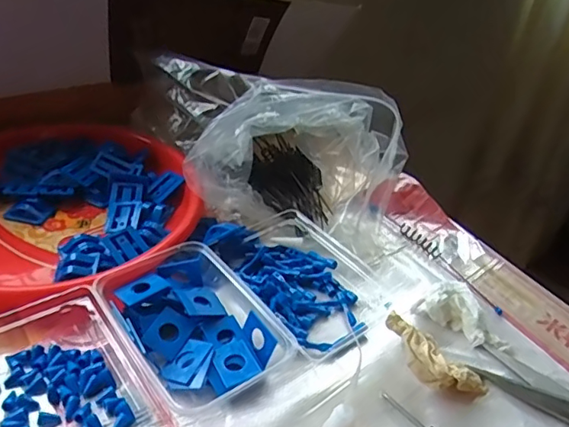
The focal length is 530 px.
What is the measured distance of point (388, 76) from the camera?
1.486 meters

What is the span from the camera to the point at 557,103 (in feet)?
4.235

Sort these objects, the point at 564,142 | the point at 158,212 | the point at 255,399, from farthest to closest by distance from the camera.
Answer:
the point at 564,142
the point at 158,212
the point at 255,399

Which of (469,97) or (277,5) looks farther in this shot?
(469,97)

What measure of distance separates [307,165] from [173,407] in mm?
364

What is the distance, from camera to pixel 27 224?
56.6cm

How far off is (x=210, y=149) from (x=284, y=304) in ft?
0.688

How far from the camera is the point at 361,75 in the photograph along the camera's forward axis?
4.934ft

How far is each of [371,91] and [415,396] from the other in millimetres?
349

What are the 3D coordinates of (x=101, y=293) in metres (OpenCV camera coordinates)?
(-0.158, 0.069, 0.454)

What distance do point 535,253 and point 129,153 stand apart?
142.9 cm

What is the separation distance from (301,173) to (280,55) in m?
0.288

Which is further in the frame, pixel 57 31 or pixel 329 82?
pixel 57 31

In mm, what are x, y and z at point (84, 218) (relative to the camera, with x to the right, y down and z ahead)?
(-222, 6, 584)

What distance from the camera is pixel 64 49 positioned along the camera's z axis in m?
0.717

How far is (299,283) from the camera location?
526 millimetres

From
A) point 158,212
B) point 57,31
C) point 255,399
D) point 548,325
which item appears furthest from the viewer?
point 57,31

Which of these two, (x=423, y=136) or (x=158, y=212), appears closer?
(x=158, y=212)

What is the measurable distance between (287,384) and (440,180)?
52.06 inches

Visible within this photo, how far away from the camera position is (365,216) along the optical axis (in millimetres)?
633

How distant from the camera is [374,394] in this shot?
434mm

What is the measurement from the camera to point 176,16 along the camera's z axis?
70.7 cm

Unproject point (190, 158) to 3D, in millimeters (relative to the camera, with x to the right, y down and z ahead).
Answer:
(-106, -61, 590)
